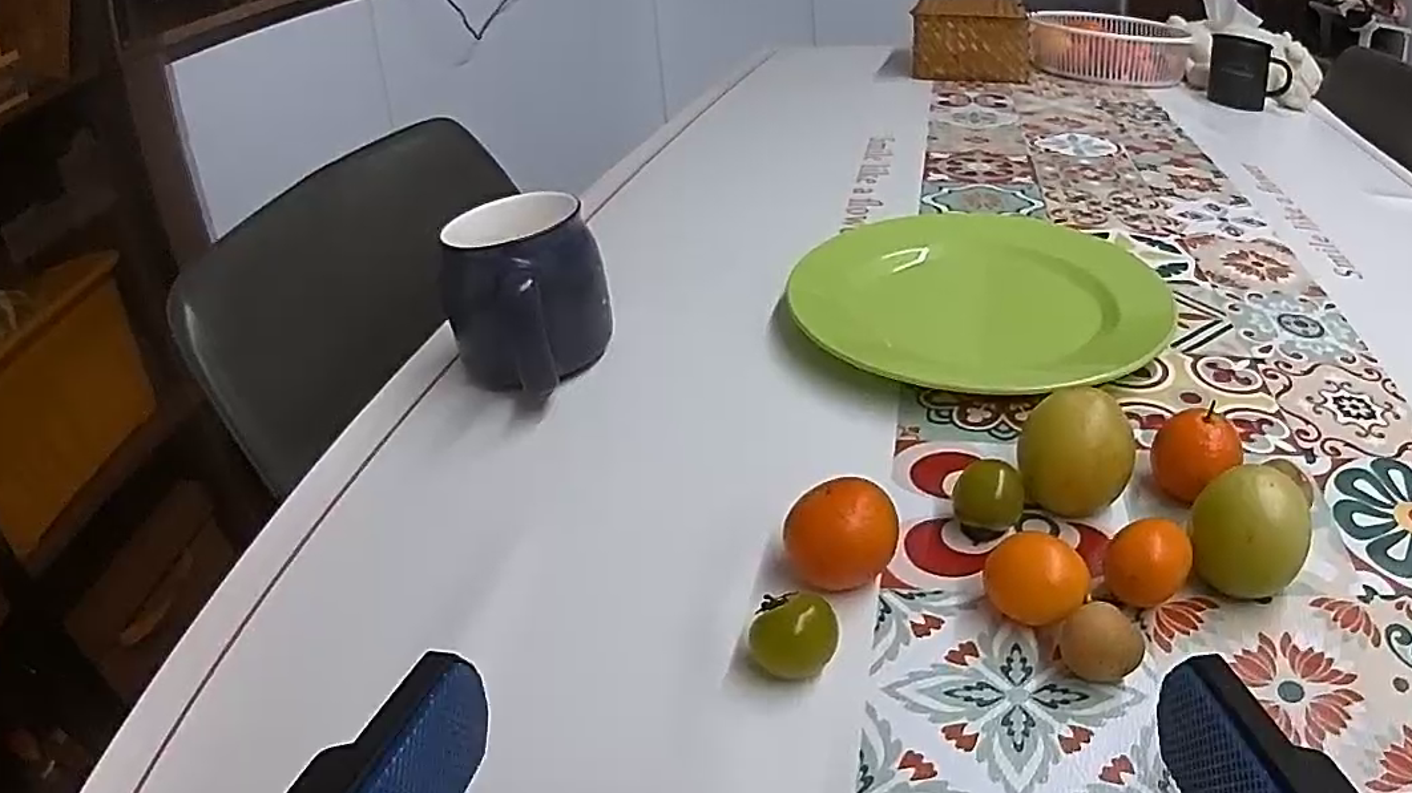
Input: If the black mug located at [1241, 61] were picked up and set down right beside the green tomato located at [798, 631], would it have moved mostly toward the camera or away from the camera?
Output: toward the camera
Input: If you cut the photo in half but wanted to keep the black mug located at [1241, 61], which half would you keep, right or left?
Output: right
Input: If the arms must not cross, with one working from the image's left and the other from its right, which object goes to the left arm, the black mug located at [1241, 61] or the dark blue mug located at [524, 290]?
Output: the dark blue mug
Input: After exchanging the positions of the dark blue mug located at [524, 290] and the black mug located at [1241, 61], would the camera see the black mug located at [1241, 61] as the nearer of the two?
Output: yes
